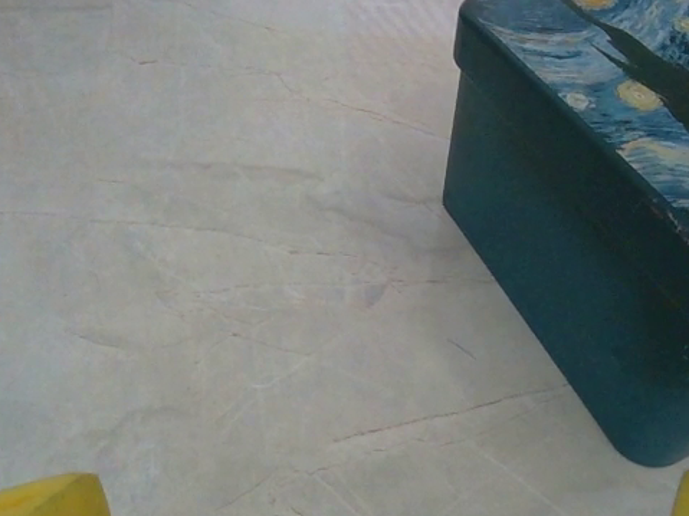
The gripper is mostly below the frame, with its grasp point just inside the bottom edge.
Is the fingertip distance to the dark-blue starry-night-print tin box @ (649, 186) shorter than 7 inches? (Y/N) Y.
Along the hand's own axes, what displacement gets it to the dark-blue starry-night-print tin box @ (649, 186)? Right: 2.1 inches / up: 1.6 inches / forward: 1.8 inches.
